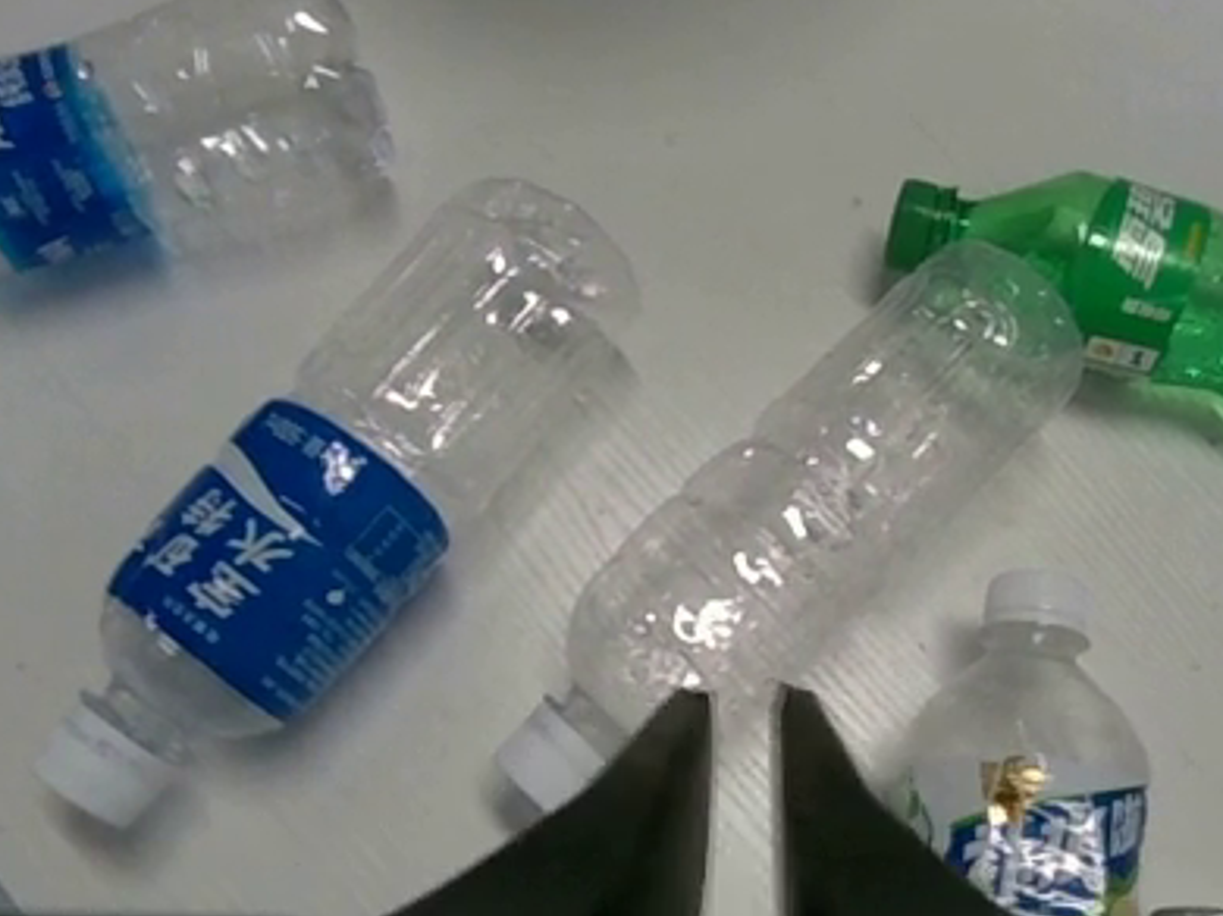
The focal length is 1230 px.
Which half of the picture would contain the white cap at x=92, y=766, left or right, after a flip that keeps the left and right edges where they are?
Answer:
left
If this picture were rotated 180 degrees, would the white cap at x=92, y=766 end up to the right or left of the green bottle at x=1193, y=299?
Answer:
right
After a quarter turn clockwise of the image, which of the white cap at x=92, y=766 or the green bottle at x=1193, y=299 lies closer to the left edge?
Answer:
the white cap
